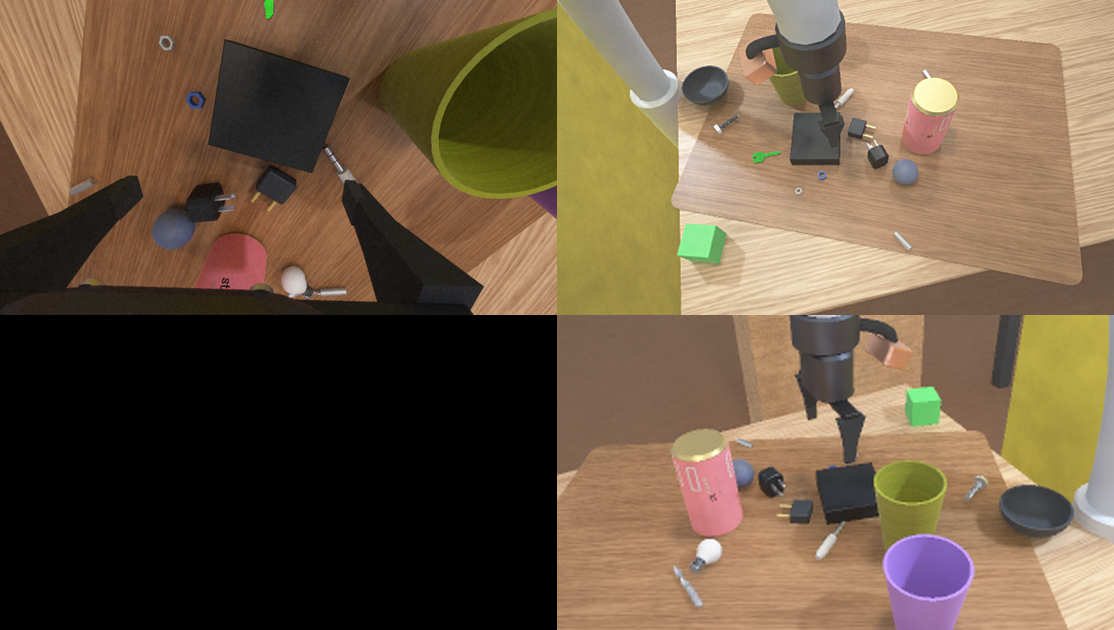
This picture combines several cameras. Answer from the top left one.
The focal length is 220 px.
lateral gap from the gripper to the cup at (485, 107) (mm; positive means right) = +153
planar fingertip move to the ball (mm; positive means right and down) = -82, +87
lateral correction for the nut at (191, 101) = left
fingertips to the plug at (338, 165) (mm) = 115
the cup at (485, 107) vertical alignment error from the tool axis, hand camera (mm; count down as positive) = -31
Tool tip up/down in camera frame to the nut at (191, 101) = up
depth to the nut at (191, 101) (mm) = 189
